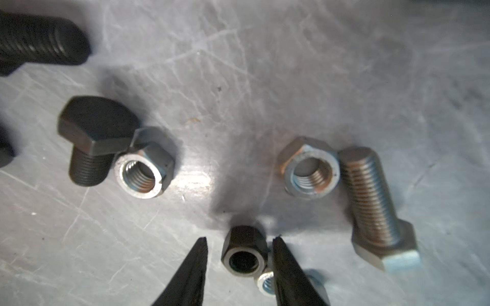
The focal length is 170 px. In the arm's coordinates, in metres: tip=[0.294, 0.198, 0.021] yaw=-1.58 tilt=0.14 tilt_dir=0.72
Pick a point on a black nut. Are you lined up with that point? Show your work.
Black nut: pixel (244, 255)
Spot straight below the gripper: (241, 247)
Error right in the image ≈ 0.001 m
Error up in the image ≈ -0.008 m
Image right, in the arm's axes = (cos(yaw), sin(yaw)) = (cos(-1.58), sin(-1.58)) = (-0.009, -1.000)
Image up, in the arm's axes = (-sin(yaw), cos(yaw)) = (1.000, -0.009)
Move = error right * image right + error up * image up = 0.001 * (-0.009, -1.000) + (-0.008) * (1.000, -0.009) = (-0.008, -0.001) m
New position = tip + move = (0.294, 0.198) + (-0.008, -0.001) = (0.286, 0.197) m
Length of the move = sqrt((-0.008)^2 + (-0.001)^2) = 0.008 m
Lined up (within 0.02 m)? 0.008 < 0.02, so yes
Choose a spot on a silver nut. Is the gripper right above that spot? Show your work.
Silver nut: pixel (143, 182)
Spot straight below the gripper: (241, 247)
Error right in the image ≈ -0.051 m
Error up in the image ≈ 0.034 m
Image right, in the arm's axes = (cos(yaw), sin(yaw)) = (cos(-1.58), sin(-1.58)) = (-0.009, -1.000)
Image up, in the arm's axes = (-sin(yaw), cos(yaw)) = (1.000, -0.009)
Move = error right * image right + error up * image up = -0.051 * (-0.009, -1.000) + 0.034 * (1.000, -0.009) = (0.034, 0.051) m
New position = tip + move = (0.294, 0.198) + (0.034, 0.051) = (0.328, 0.249) m
Length of the move = sqrt(0.034^2 + 0.051^2) = 0.061 m
Lined up (within 0.02 m)? 0.061 >= 0.02, so no
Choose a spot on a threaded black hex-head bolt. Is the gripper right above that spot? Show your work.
Threaded black hex-head bolt: pixel (97, 123)
Spot straight below the gripper: (241, 247)
Error right in the image ≈ -0.056 m
Error up in the image ≈ 0.065 m
Image right, in the arm's axes = (cos(yaw), sin(yaw)) = (cos(-1.58), sin(-1.58)) = (-0.009, -1.000)
Image up, in the arm's axes = (-sin(yaw), cos(yaw)) = (1.000, -0.009)
Move = error right * image right + error up * image up = -0.056 * (-0.009, -1.000) + 0.065 * (1.000, -0.009) = (0.066, 0.055) m
New position = tip + move = (0.294, 0.198) + (0.066, 0.055) = (0.360, 0.253) m
Length of the move = sqrt(0.066^2 + 0.055^2) = 0.086 m
Lined up (within 0.02 m)? 0.086 >= 0.02, so no
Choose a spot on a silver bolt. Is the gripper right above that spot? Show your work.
Silver bolt: pixel (383, 235)
Spot straight below the gripper: (241, 247)
Error right in the image ≈ 0.064 m
Error up in the image ≈ 0.021 m
Image right, in the arm's axes = (cos(yaw), sin(yaw)) = (cos(-1.58), sin(-1.58)) = (-0.009, -1.000)
Image up, in the arm's axes = (-sin(yaw), cos(yaw)) = (1.000, -0.009)
Move = error right * image right + error up * image up = 0.064 * (-0.009, -1.000) + 0.021 * (1.000, -0.009) = (0.020, -0.064) m
New position = tip + move = (0.294, 0.198) + (0.020, -0.064) = (0.314, 0.134) m
Length of the move = sqrt(0.020^2 + (-0.064)^2) = 0.067 m
Lined up (within 0.02 m)? 0.067 >= 0.02, so no
